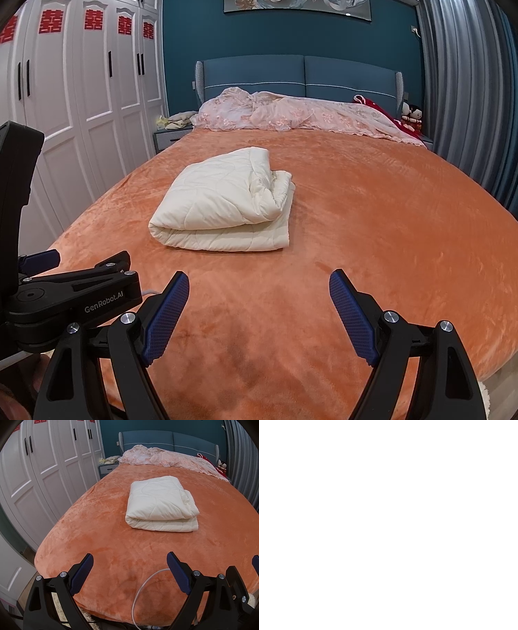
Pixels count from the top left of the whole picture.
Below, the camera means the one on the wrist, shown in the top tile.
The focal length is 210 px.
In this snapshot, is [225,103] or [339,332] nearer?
[339,332]

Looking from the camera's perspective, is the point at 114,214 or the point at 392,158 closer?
the point at 114,214

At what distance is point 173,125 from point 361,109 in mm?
1583

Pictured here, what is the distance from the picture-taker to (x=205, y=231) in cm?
36.3

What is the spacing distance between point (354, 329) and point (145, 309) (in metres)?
0.10

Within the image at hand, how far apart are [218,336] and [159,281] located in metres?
0.15

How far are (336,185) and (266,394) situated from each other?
1.805 feet

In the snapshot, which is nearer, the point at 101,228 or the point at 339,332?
the point at 339,332

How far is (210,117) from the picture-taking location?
1397mm

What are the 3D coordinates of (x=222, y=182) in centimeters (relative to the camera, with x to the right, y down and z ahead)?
(-6.4, -4.9, 37.6)

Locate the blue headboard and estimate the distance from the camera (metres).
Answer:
[293,77], 1.559 metres

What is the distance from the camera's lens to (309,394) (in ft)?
0.54

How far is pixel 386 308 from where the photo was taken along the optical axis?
0.817 feet

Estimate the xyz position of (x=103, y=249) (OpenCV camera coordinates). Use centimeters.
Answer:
(-34.1, 8.3, 37.4)

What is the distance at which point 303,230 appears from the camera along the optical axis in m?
0.42

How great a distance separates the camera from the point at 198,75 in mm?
1584

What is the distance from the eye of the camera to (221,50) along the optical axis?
61.78 inches

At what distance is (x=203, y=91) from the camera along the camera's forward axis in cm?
166.3
